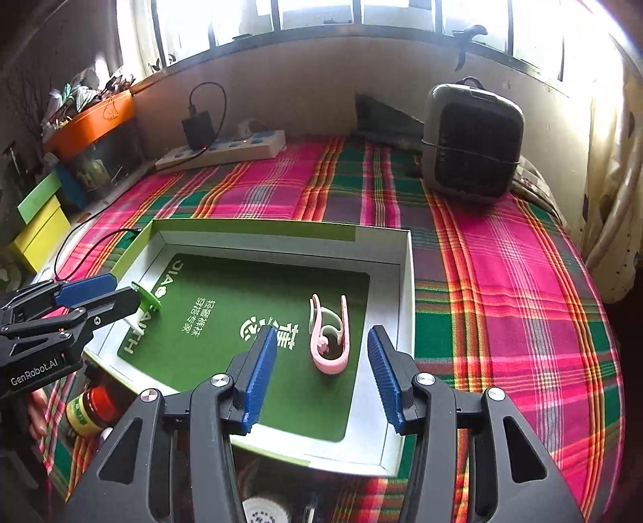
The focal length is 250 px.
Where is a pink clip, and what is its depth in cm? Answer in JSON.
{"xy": [318, 333], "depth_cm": 13.6}
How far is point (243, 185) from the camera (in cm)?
29.7
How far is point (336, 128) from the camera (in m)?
0.400
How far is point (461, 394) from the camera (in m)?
0.070
